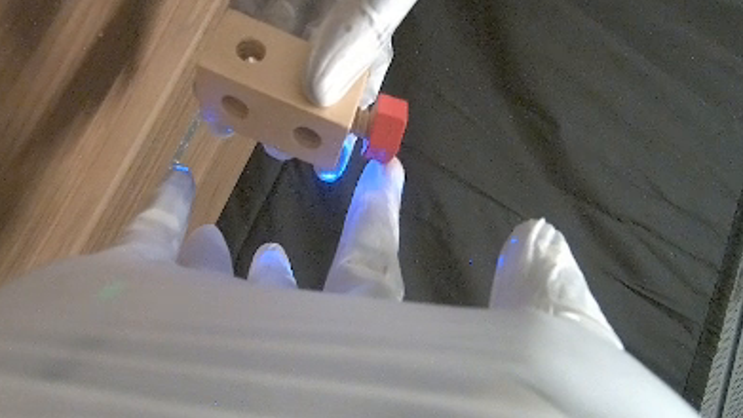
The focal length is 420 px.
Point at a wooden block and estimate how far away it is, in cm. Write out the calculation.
Pixel: (274, 73)
Opposite edges: (202, 56), (351, 121)
Size in the image = sqrt((351 - 202)**2 + (121 - 56)**2) = 163 px
Real size ~ 6.0 cm
Depth = focal length * real size / size in the image = 420 * 6.0 / 163 = 15.5 cm
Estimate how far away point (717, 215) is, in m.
0.738
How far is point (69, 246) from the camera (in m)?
0.290
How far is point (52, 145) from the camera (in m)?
0.231
